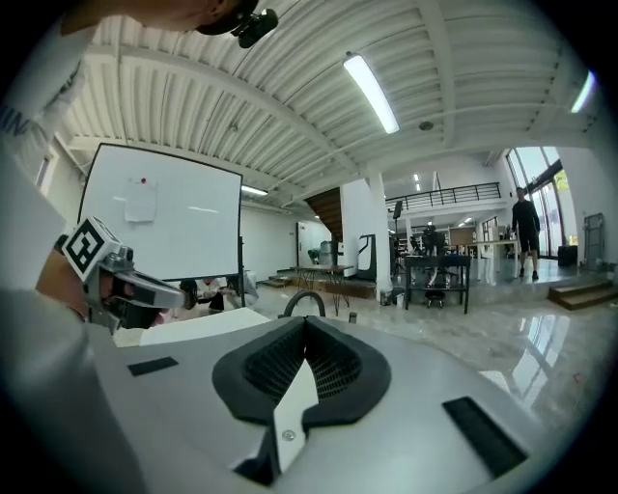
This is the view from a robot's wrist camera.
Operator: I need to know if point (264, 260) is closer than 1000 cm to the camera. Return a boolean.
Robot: True
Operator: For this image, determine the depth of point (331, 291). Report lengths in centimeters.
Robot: Around 343.0 cm.
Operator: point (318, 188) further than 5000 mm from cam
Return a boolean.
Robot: False
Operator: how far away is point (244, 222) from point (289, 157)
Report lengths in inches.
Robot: Around 105.3 in.
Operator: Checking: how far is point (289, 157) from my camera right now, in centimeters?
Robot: Around 275.1 cm.
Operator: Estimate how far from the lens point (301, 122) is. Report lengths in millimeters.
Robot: Around 1744 mm.
